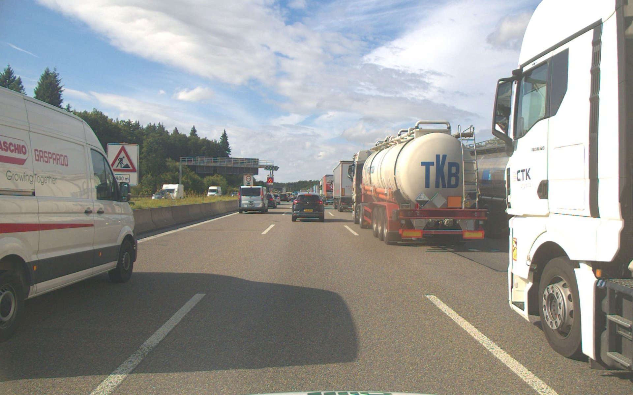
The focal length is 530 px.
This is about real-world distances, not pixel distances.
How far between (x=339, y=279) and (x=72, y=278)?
449cm

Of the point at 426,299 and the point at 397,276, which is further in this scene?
the point at 397,276

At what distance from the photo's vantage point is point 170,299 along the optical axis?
773 cm

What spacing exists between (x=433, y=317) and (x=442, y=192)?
8171 millimetres

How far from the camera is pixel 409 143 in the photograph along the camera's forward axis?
1574cm

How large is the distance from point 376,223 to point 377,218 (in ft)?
0.73

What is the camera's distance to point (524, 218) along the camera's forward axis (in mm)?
6206

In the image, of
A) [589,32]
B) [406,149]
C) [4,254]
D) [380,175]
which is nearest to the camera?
[589,32]

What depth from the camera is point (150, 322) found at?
634 cm

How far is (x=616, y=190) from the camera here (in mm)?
4313

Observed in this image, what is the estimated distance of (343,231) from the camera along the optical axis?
21.6 metres

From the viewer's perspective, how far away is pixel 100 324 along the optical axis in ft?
20.1

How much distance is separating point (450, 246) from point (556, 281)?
10.5m

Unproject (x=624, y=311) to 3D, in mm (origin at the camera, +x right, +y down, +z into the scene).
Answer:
(2471, 911, 4341)

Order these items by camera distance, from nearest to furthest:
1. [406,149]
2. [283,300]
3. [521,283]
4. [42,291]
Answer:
[42,291], [521,283], [283,300], [406,149]

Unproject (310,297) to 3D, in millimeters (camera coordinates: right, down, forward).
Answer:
(-175, 1466, 7933)

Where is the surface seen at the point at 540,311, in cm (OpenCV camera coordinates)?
(245, 125, 596)

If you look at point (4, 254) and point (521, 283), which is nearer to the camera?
point (4, 254)

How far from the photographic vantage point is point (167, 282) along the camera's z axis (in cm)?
914

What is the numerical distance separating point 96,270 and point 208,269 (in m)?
3.24

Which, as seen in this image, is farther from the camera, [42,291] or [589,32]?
[42,291]

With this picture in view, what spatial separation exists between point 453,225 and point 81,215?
38.8 feet

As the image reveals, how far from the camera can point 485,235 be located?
47.3 feet
